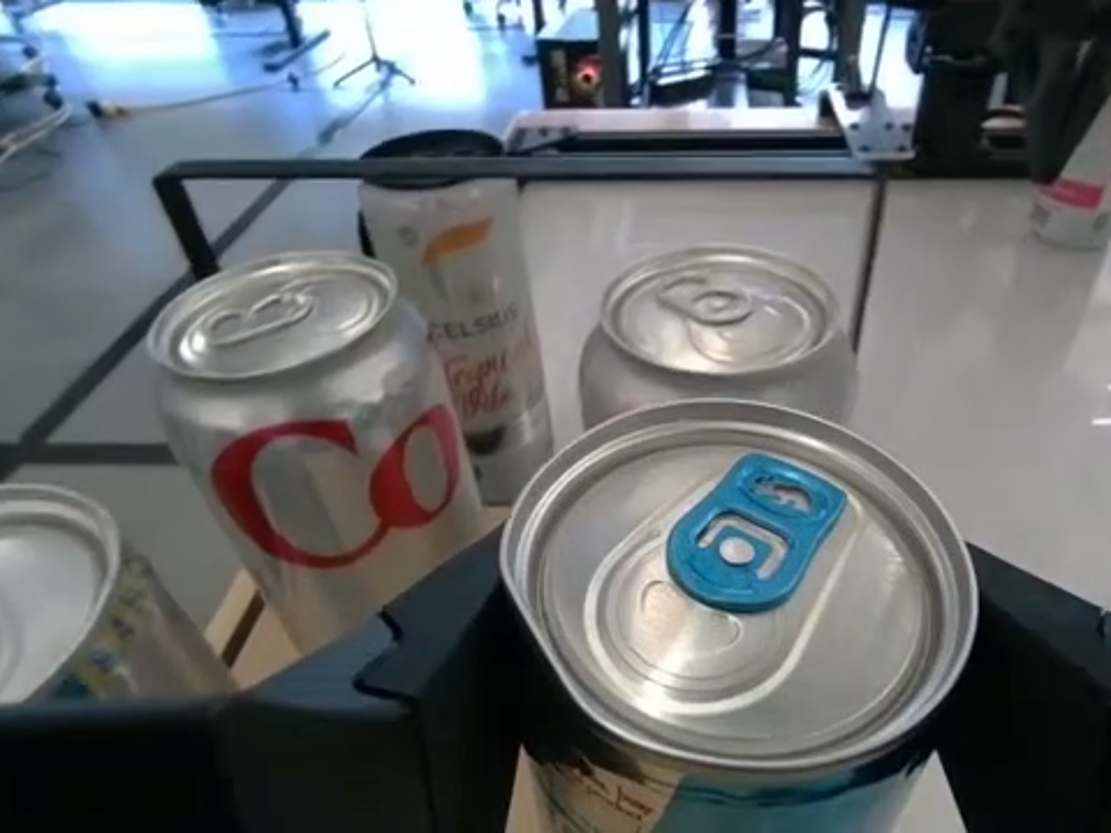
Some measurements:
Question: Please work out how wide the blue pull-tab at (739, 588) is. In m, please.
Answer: 0.015 meters.

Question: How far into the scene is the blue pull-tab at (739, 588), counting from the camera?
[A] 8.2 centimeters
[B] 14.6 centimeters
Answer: A

